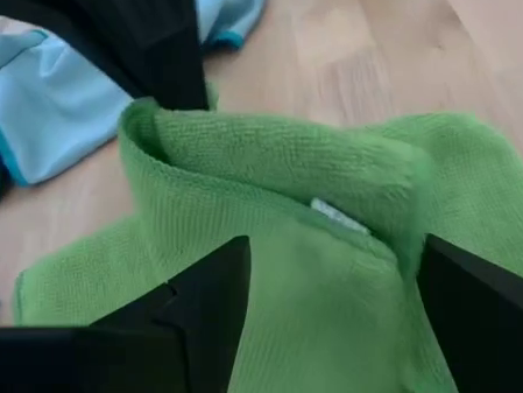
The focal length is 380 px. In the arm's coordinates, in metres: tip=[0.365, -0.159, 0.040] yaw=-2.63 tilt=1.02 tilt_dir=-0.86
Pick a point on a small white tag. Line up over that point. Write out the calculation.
Small white tag: pixel (320, 205)
Where the gripper would land: (332, 252)
Gap right in the picture ≈ 0.000 m
Gap up in the picture ≈ 0.012 m
Picture right, in the arm's axes = (cos(yaw), sin(yaw)) = (cos(-2.63), sin(-2.63)) = (-0.872, -0.490)
Picture up, in the arm's axes = (-sin(yaw), cos(yaw)) = (0.490, -0.872)
Move = gap right × picture right + gap up × picture up = 0.000 × (-0.872, -0.490) + 0.012 × (0.490, -0.872) = (0.006, -0.010) m
New position = tip + move = (0.365, -0.159) + (0.006, -0.010) = (0.371, -0.169) m
Length of the move = √(0.006² + (-0.010)²) = 0.012 m
Lined up before moving (within 0.02 m)? 0.012 < 0.02, so yes
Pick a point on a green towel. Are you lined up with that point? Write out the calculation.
Green towel: pixel (422, 175)
Where the gripper would land: (332, 252)
Gap right in the picture ≈ 0.028 m
Gap up in the picture ≈ 0.012 m
Picture right, in the arm's axes = (cos(yaw), sin(yaw)) = (cos(-2.63), sin(-2.63)) = (-0.872, -0.490)
Picture up, in the arm's axes = (-sin(yaw), cos(yaw)) = (0.490, -0.872)
Move = gap right × picture right + gap up × picture up = 0.028 × (-0.872, -0.490) + 0.012 × (0.490, -0.872) = (-0.019, -0.024) m
New position = tip + move = (0.365, -0.159) + (-0.019, -0.024) = (0.346, -0.183) m
Length of the move = √((-0.019)² + (-0.024)²) = 0.031 m
Lined up (within 0.02 m)? 0.031 ≥ 0.02, so no
